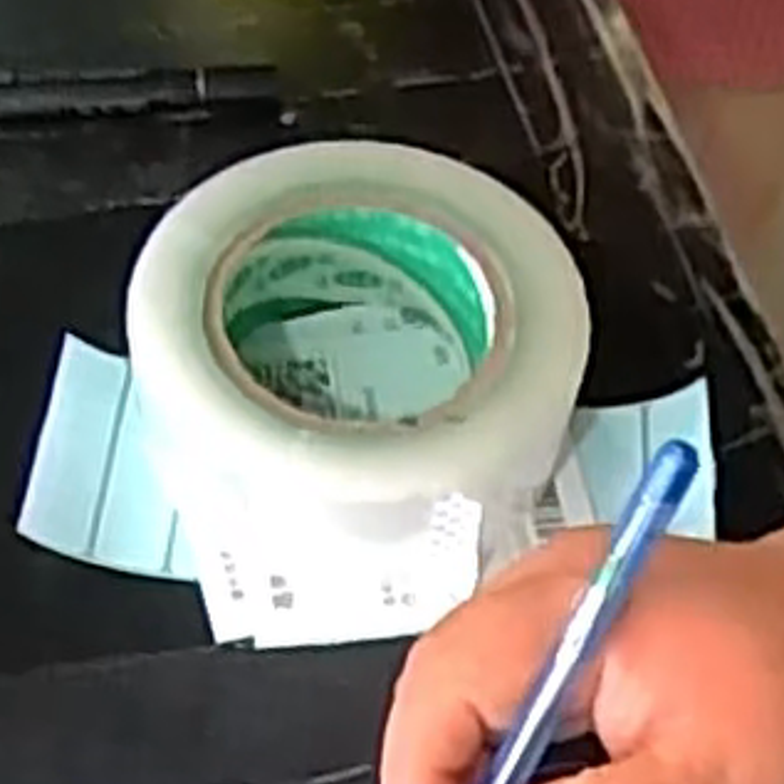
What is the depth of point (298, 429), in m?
0.42
